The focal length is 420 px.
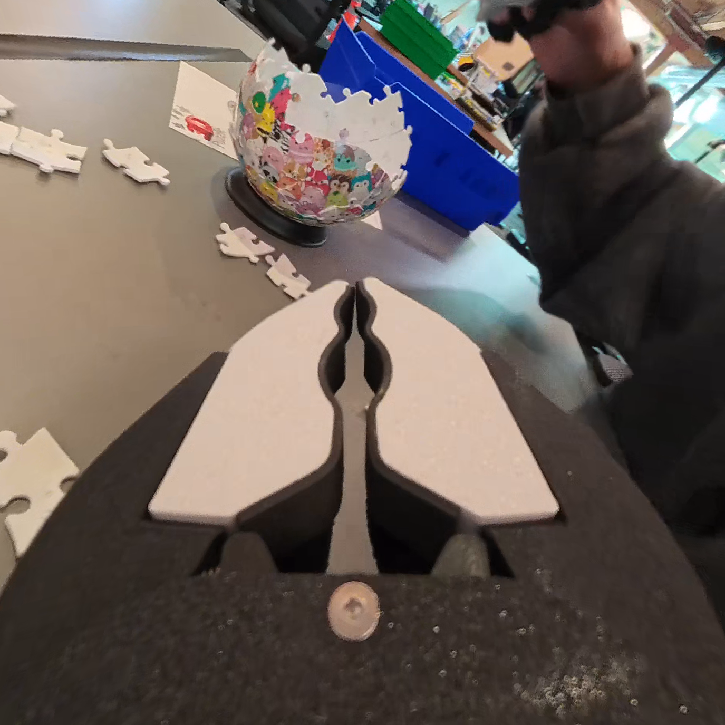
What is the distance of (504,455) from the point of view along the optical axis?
0.244 ft

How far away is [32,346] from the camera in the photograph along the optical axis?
15.7cm

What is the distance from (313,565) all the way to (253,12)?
8.404 feet

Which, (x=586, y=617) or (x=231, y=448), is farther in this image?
(x=231, y=448)

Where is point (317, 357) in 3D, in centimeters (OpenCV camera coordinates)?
(-1.0, -0.2, 9.4)

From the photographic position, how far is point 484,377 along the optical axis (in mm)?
89

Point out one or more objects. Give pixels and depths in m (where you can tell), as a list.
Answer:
- puzzle ball (320,148): 0.236 m
- blue bin (429,148): 0.495 m
- black ring stand (270,214)
- grey desk (18,302): 0.162 m

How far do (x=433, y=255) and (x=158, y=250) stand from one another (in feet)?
1.048

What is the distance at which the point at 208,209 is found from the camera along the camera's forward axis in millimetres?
268

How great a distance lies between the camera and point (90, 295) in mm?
182

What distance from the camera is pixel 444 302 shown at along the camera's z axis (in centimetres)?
40.8

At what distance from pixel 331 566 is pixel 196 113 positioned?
355mm

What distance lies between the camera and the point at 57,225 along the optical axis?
19.1 cm

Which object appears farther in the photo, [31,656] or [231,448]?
[231,448]

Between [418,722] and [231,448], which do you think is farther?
[231,448]

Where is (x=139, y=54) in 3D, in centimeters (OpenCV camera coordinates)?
(-19.3, -26.9, 33.7)

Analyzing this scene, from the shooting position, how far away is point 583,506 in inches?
2.65

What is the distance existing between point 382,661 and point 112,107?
1.138 ft
